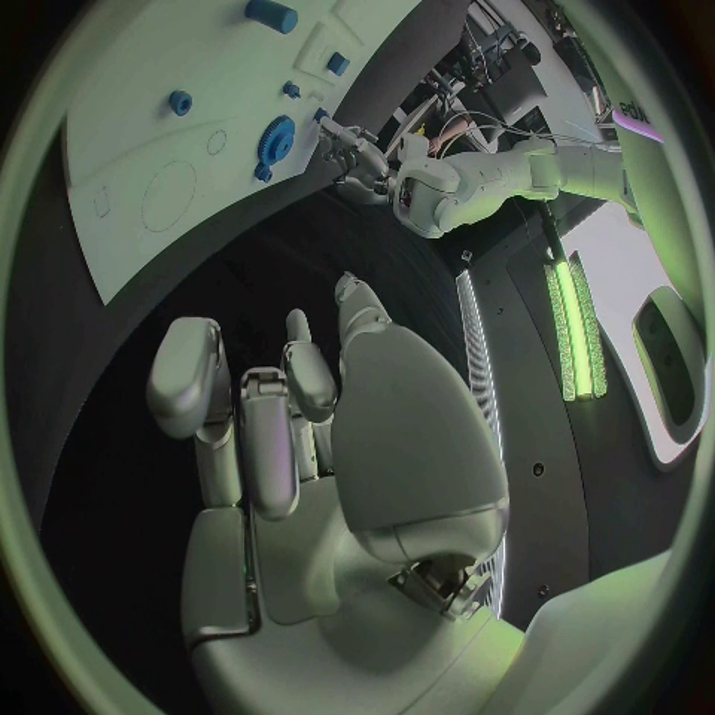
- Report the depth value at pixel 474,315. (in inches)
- 76.6 inches
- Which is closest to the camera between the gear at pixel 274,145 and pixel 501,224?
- the gear at pixel 274,145
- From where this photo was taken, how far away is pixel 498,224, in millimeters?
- 2065 millimeters
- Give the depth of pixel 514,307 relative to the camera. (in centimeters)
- 154.6 centimeters
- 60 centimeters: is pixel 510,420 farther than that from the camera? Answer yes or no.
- yes
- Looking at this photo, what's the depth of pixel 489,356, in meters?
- 1.559 meters
